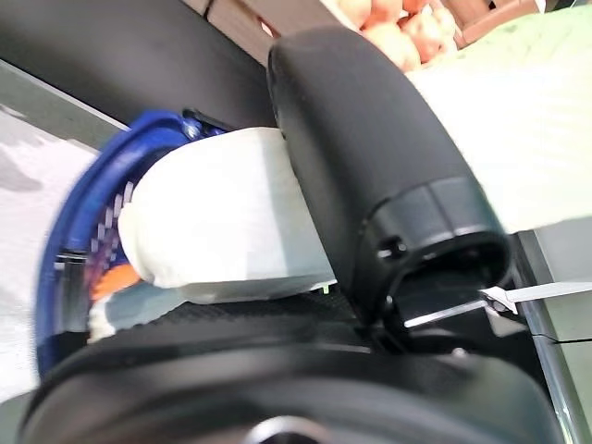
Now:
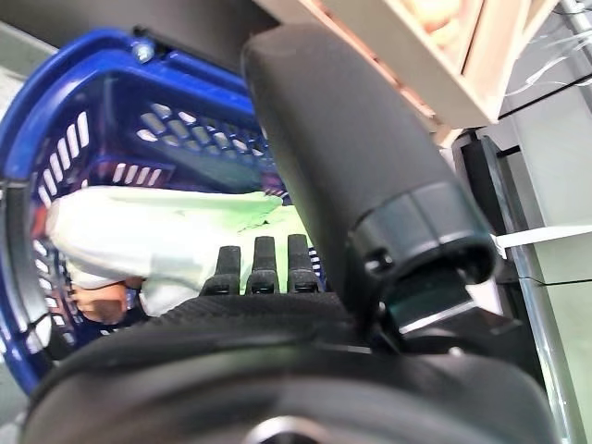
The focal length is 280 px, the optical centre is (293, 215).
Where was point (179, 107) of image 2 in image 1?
hidden
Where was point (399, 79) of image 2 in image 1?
hidden
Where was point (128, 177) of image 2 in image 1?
hidden
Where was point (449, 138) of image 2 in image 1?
hidden
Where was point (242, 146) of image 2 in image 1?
hidden
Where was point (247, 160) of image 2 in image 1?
hidden
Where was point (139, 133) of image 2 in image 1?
hidden
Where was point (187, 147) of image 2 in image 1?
hidden
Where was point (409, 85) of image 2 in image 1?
hidden
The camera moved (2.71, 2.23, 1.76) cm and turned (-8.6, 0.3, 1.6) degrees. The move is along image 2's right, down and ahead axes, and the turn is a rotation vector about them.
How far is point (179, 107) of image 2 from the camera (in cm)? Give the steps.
Match in image 1: hidden, so can't triangulate
Depth ≈ 30.6 cm
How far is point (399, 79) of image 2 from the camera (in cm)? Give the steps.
Match in image 1: hidden, so can't triangulate
Depth ≈ 35.8 cm
